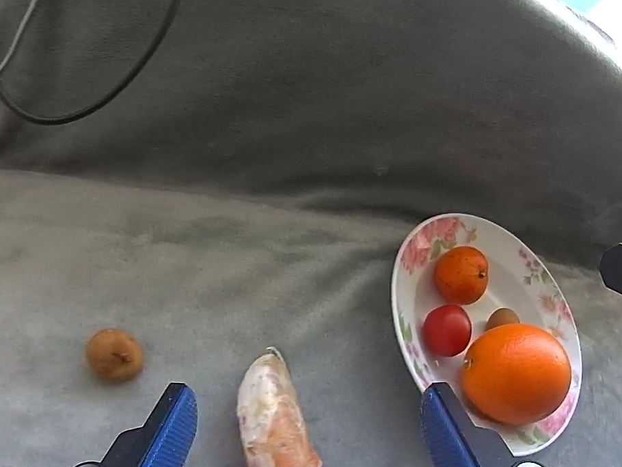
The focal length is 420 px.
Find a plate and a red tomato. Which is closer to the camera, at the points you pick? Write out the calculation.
Plate: pixel (520, 284), depth ~ 31.5 cm
Red tomato: pixel (448, 327), depth ~ 25.4 cm
Comparison: 25.4 < 31.5
Closer to the camera: red tomato
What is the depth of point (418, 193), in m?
0.32
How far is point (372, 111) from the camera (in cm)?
25.6
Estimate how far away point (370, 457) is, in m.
0.22
